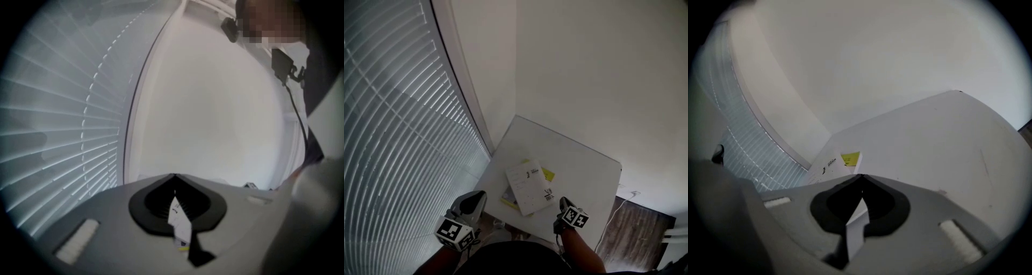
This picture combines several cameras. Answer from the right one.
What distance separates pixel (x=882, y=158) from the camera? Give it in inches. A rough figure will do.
9 inches.

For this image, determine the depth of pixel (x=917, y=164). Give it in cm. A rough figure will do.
17 centimetres.

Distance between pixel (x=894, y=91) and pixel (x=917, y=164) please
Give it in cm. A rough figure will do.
31 centimetres.

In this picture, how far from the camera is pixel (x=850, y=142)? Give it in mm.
392 millimetres.

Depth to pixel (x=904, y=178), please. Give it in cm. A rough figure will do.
16 centimetres.

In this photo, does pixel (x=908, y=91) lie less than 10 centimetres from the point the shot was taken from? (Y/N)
N.

